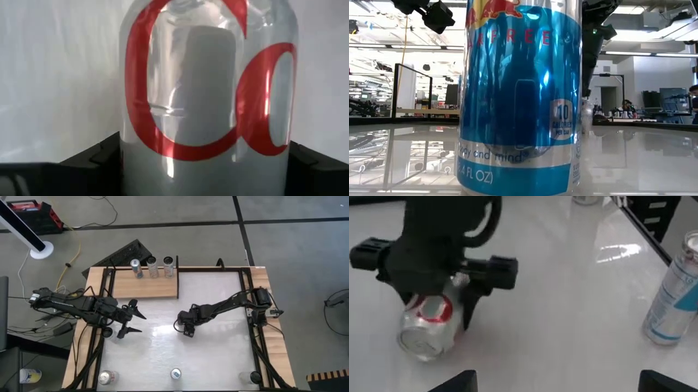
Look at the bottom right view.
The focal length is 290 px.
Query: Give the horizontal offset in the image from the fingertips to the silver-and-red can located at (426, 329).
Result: Left by 114 millimeters
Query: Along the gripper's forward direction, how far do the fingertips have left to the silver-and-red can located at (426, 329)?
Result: 172 millimeters
